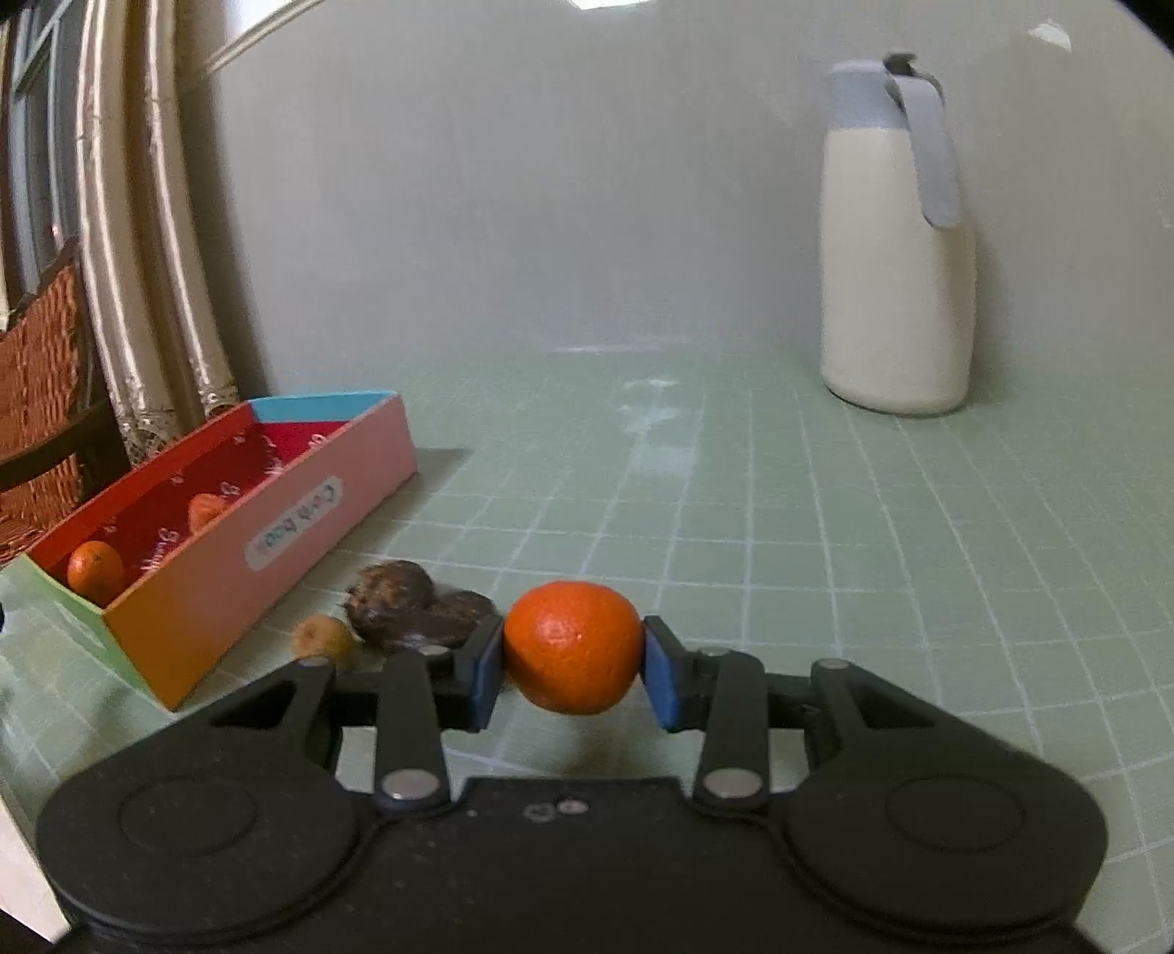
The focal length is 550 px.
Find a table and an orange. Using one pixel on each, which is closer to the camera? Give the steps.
Table: pixel (808, 514), depth ≈ 25.4 cm
Orange: pixel (573, 646), depth ≈ 11.3 cm
Compare the depths: 11.3 < 25.4
Closer: orange
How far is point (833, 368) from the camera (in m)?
0.370
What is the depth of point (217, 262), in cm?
61.1
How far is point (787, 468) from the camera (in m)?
0.297
